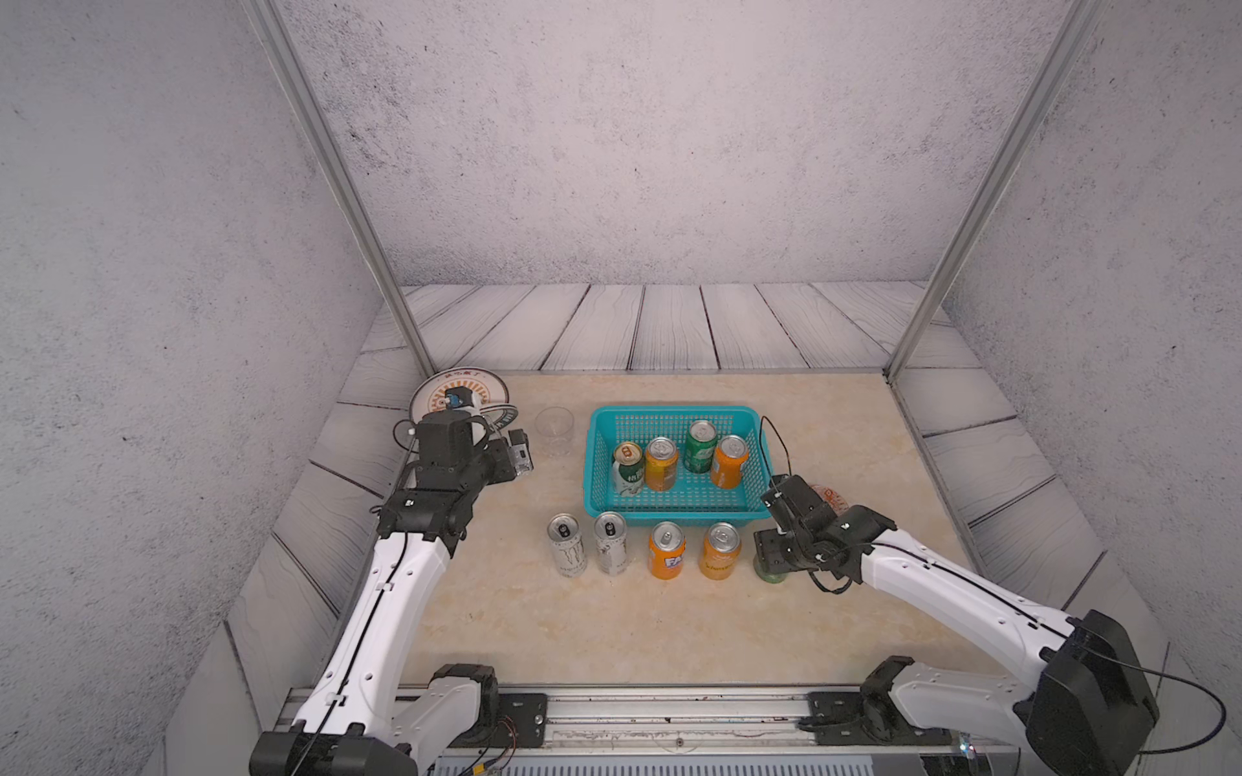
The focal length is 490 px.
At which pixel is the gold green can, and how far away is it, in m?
(628, 485), 0.962 m
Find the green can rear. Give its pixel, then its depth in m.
(700, 444), 0.964 m
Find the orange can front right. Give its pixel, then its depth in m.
(720, 548), 0.822 m
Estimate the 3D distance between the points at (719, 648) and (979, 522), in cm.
59.3
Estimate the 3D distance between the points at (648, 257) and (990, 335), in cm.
68.4
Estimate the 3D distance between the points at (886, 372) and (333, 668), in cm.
127.1
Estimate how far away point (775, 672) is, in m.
0.800
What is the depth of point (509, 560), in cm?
92.5
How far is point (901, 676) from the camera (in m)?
0.649
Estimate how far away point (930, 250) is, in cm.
102.0
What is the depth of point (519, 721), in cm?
74.0
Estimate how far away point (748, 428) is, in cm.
102.0
